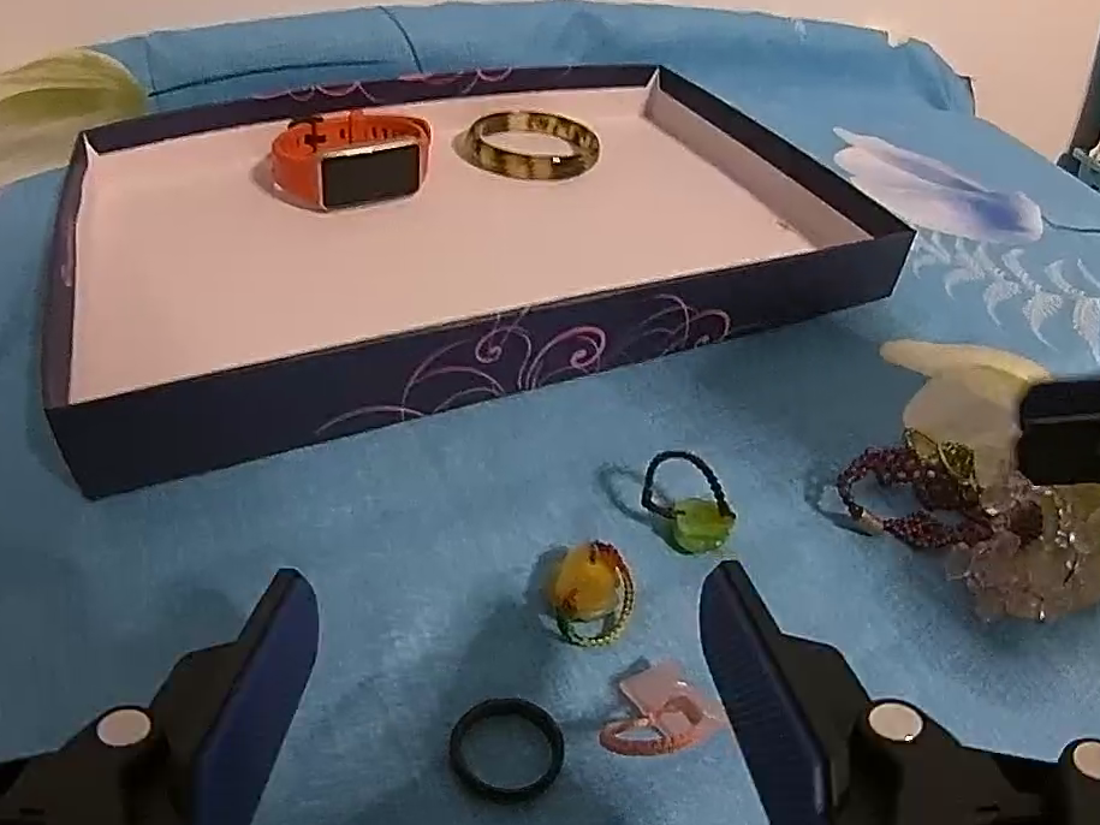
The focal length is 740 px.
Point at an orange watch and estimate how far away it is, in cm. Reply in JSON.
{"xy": [343, 158], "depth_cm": 26.5}
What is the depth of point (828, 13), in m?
0.506
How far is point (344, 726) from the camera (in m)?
0.134
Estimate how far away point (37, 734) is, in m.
0.120
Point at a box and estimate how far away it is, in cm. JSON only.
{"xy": [215, 326], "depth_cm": 22.1}
